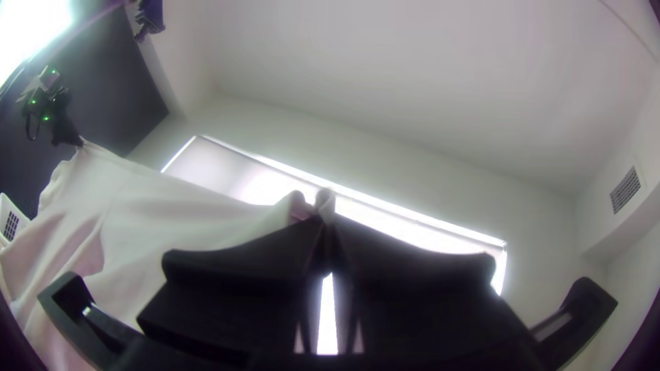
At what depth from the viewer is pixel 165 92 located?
1441mm

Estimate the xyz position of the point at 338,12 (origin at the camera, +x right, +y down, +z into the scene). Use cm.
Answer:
(3.3, -61.8, 86.7)

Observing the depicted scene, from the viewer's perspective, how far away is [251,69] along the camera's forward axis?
1.321 metres

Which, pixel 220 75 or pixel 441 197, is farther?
pixel 220 75

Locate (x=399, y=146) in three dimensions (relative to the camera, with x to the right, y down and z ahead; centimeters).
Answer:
(35.2, -5.6, 118.5)

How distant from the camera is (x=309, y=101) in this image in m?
1.300

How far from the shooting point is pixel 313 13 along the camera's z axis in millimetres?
917

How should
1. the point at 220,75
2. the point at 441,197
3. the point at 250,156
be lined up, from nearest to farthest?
the point at 441,197, the point at 250,156, the point at 220,75

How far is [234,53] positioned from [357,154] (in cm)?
97.6

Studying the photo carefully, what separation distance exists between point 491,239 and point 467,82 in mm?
693

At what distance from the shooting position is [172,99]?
1453 mm

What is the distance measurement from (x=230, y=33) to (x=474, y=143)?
1.475 meters

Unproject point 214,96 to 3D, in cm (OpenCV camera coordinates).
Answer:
(-88.3, -46.6, 160.9)

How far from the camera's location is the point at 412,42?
0.829 m

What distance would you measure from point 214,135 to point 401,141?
3.588 feet

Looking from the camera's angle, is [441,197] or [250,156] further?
[250,156]

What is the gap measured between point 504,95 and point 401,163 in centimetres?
59.3

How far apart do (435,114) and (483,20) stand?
1.619ft

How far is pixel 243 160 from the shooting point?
120.9 centimetres

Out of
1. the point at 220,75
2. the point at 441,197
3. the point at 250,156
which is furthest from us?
the point at 220,75

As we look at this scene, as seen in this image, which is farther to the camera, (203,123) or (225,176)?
(203,123)

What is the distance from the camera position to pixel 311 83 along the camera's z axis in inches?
47.58

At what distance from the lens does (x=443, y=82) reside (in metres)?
0.879
